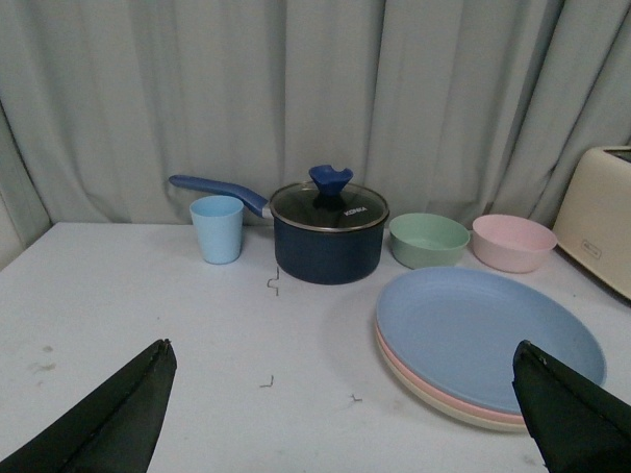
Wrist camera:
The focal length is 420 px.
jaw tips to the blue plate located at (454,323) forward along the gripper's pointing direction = 30.9 centimetres
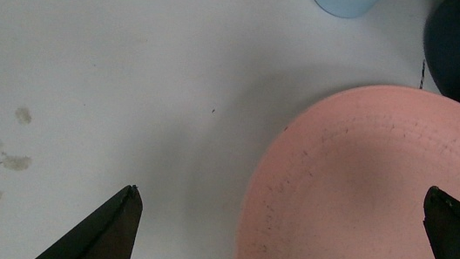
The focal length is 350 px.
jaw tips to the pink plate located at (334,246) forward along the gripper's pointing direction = 6.9 centimetres
